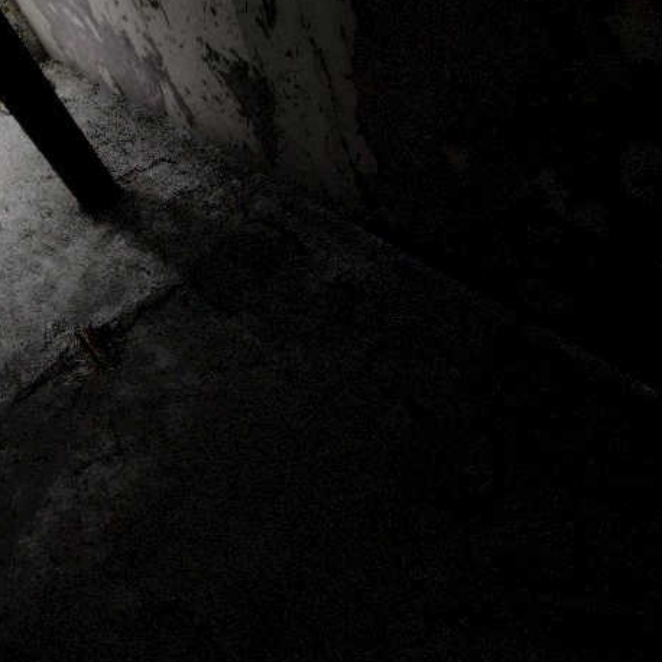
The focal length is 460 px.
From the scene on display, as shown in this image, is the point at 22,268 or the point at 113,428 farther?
the point at 22,268

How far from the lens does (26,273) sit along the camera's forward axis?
5766mm

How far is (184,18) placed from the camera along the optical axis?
15.4 ft

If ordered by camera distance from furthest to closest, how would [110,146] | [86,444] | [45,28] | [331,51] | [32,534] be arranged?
[45,28] > [110,146] > [86,444] > [32,534] > [331,51]

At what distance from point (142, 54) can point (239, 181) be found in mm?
2487

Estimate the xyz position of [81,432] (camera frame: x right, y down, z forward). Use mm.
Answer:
(-2401, 947, 4369)

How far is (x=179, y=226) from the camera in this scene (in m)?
5.77

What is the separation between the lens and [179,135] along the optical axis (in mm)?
6993

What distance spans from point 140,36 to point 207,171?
2.02 m

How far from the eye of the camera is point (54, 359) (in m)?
4.91

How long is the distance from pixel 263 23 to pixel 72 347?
12.7 feet

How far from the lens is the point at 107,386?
15.1 feet

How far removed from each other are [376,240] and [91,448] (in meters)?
3.52

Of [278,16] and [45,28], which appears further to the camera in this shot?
[45,28]

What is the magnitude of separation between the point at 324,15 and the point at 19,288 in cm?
498

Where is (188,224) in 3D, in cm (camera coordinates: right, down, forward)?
(-188, -140, 575)

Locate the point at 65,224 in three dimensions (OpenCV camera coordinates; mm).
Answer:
(-3827, -1537, 6206)

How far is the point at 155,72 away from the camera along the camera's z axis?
6.28 meters

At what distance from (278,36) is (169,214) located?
9.52 feet

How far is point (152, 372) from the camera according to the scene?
4.61m

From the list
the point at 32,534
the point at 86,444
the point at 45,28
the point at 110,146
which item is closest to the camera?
the point at 32,534

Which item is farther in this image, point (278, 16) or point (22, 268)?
point (22, 268)

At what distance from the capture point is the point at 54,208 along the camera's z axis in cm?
647
